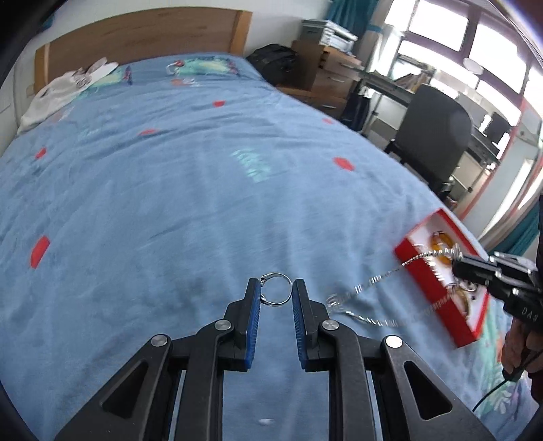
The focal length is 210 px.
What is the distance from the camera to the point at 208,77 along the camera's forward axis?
0.751 m

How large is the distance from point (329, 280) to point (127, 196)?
26.9 cm

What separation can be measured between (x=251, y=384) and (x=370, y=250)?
216 mm

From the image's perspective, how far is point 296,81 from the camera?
1.405 m

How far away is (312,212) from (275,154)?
0.153 meters

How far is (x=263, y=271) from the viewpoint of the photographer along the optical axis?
203 millimetres

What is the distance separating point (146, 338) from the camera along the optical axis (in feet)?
0.434

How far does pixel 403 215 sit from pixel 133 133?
0.560 metres

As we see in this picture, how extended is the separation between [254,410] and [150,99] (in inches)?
29.45

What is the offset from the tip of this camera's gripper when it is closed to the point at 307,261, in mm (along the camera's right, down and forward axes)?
(35, -2, 95)

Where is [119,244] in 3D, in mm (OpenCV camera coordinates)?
(-167, 14, 177)

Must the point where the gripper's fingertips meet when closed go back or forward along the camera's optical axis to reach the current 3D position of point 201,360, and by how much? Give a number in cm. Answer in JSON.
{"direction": "back", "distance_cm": 7.2}

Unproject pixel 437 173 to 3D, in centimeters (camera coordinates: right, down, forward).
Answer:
(87.0, -31.0, 84.3)

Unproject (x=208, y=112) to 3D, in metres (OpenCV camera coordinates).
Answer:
(-0.169, -0.301, 0.445)

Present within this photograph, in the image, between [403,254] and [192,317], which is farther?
[403,254]

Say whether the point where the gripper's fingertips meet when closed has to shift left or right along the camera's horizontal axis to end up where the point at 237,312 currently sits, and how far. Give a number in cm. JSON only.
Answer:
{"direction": "left", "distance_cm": 1.8}

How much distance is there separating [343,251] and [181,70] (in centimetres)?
108.2

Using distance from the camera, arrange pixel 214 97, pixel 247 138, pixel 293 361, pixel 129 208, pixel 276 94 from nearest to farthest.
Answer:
pixel 293 361 → pixel 129 208 → pixel 247 138 → pixel 214 97 → pixel 276 94

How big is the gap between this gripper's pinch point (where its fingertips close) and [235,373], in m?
0.084

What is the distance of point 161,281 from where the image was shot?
0.168 meters

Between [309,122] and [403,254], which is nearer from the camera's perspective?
[403,254]

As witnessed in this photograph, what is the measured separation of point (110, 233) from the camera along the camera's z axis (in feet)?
0.593

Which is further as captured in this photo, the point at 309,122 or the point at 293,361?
the point at 309,122

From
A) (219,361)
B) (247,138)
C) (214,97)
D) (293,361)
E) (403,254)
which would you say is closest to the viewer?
(219,361)

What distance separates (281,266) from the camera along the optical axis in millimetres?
213

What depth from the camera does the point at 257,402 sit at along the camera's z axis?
123 mm

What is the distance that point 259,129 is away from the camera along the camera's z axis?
1.390 ft
